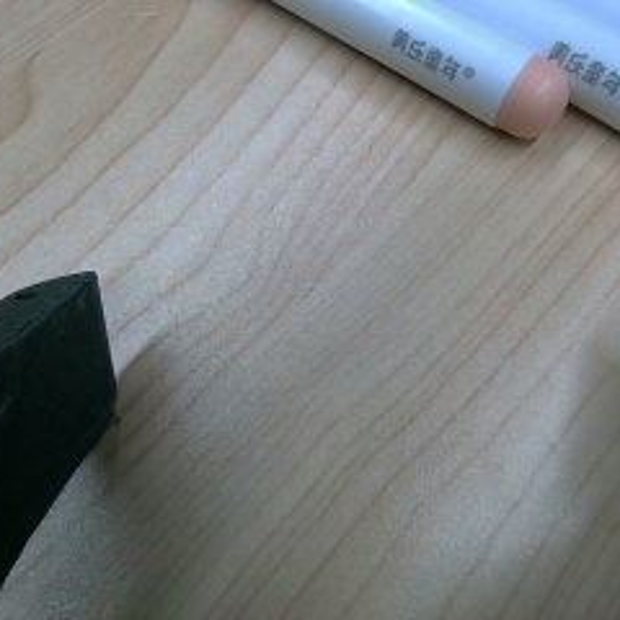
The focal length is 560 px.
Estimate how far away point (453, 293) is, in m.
0.103
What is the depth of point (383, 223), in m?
0.108
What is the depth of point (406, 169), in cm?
11.3
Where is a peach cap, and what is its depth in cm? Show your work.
Location: (530, 102)
Opposite edges: (509, 87), (562, 114)
Apparent size = √((562 − 509)² + (114 − 87)²) = 59 px
Actual size ≈ 1.2 cm
Depth = focal length × actual size ÷ apparent size = 560 × 1.2 ÷ 59 = 11.4 cm
